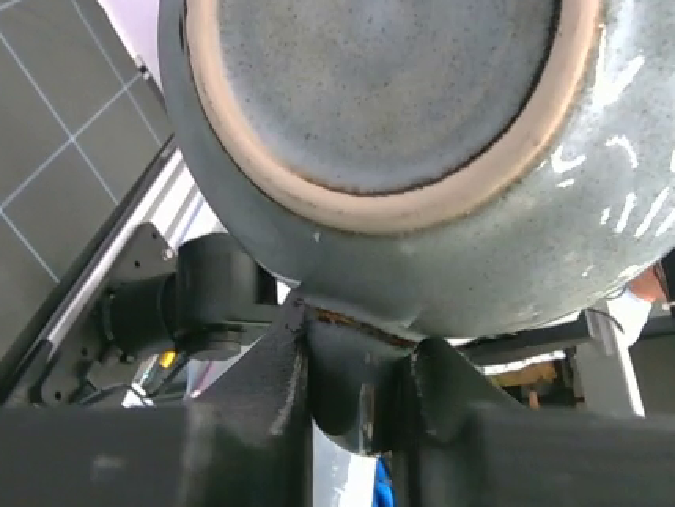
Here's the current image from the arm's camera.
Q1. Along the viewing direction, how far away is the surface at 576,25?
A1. around 0.073 metres

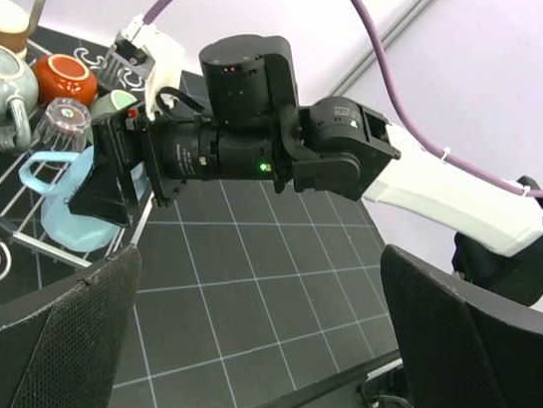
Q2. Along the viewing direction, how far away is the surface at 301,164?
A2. around 0.309 metres

